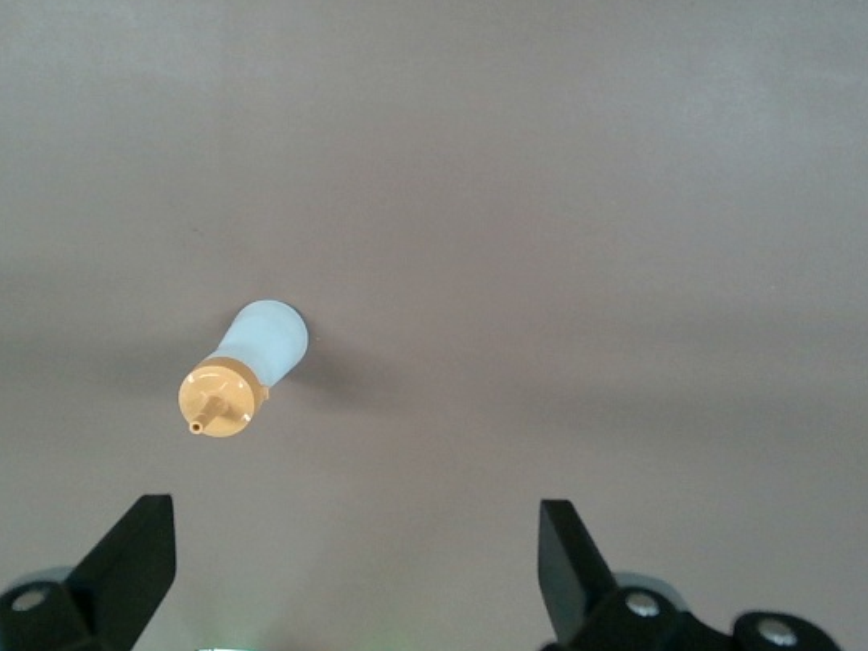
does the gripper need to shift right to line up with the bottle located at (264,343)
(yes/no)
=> No
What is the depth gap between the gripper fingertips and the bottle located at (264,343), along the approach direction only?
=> Approximately 328 millimetres.
